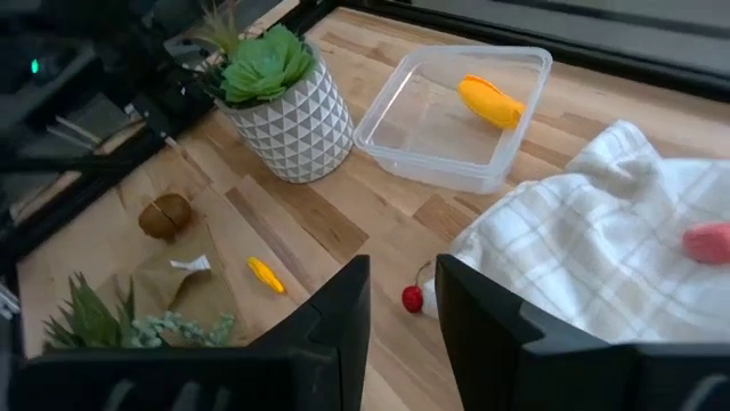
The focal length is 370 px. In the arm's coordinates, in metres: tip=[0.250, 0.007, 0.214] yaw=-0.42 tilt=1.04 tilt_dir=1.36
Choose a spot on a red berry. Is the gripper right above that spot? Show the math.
Red berry: at (413, 299)
Where the gripper would land: (488, 399)
Gap right in the image ≈ -0.047 m
Gap up in the image ≈ 0.079 m
Image right, in the arm's axes = (cos(yaw), sin(yaw)) = (cos(-0.42), sin(-0.42)) = (0.913, -0.408)
Image up, in the arm's axes = (-sin(yaw), cos(yaw)) = (0.408, 0.913)
Move = gap right × image right + gap up × image up = -0.047 × (0.913, -0.408) + 0.079 × (0.408, 0.913) = (-0.011, 0.091) m
Goal = tip + move = (0.250, 0.007) + (-0.011, 0.091) = (0.239, 0.098) m
Distance to move = √((-0.011)² + 0.091²) = 0.092 m
Lined up (within 0.02 m)? 0.092 ≥ 0.02, so no
